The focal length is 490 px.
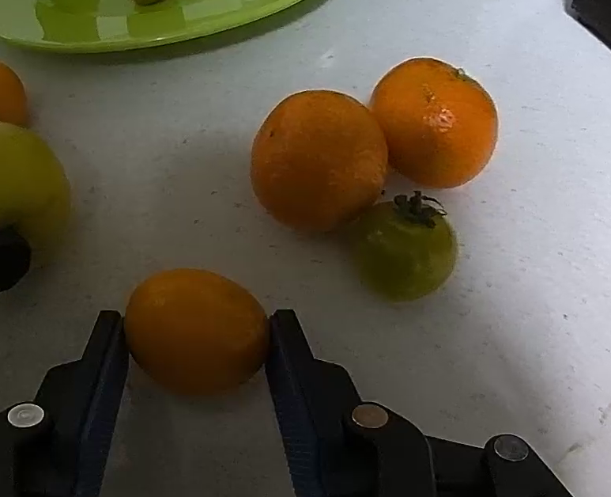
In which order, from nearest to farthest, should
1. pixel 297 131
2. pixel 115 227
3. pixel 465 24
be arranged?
pixel 297 131 < pixel 115 227 < pixel 465 24

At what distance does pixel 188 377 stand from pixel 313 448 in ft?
0.125

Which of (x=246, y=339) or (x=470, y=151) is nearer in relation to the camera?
(x=246, y=339)

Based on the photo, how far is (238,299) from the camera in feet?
0.361

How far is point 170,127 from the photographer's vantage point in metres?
0.169

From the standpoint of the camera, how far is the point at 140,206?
153mm

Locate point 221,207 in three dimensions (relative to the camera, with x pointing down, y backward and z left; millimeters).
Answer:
(-13, -155, 27)

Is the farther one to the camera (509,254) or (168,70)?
(168,70)

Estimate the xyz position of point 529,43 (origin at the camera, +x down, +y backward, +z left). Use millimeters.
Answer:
(-92, -204, -113)

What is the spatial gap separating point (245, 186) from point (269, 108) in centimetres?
3.6

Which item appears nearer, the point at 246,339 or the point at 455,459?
the point at 455,459

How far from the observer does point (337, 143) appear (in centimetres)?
12.5

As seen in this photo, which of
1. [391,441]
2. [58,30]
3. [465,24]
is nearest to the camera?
[391,441]

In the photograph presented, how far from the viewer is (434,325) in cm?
14.1

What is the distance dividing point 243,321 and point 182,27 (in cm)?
12.3

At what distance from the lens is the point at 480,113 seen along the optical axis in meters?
0.135

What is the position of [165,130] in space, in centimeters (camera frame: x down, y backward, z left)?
(-4.3, -16.8, 5.0)

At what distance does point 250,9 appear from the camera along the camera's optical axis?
0.173 m

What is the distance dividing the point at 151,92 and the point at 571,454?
197 mm

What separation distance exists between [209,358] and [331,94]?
7.9 cm

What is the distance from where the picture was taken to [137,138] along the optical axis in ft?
0.545

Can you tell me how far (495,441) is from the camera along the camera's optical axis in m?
0.077

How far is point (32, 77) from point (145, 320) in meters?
0.144
